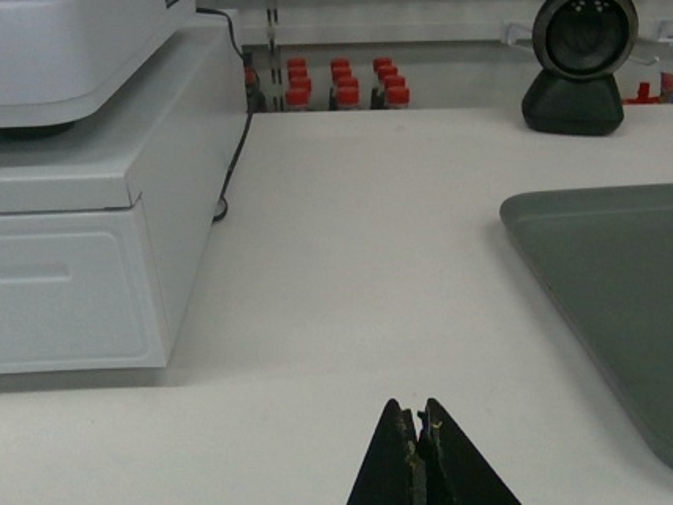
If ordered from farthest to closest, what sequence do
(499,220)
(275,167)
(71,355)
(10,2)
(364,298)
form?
1. (275,167)
2. (499,220)
3. (364,298)
4. (71,355)
5. (10,2)

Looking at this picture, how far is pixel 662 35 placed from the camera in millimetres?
1096

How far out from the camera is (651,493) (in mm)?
239

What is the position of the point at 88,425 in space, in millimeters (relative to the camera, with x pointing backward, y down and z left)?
(-283, 78, 112)

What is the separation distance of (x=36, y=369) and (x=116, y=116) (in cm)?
12.7

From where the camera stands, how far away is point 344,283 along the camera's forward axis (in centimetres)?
39.0

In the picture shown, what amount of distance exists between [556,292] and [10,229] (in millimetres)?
275

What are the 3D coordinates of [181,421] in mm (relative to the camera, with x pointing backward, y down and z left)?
(-285, 77, 71)

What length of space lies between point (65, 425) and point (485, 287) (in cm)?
24.1

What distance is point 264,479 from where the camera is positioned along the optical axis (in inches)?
10.05

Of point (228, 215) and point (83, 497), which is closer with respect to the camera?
point (83, 497)

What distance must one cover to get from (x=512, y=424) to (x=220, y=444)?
5.09 inches

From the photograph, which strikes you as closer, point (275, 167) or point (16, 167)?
point (16, 167)

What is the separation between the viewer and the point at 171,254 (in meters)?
0.317

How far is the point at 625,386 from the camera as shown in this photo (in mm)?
281

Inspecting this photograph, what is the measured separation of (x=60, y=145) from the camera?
0.914 feet

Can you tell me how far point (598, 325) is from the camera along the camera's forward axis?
1.101ft

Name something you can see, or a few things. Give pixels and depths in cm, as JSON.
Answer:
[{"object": "wide white checkout table", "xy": [339, 283], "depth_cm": 39.0}, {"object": "white box machine", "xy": [10, 171], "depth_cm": 25.6}]
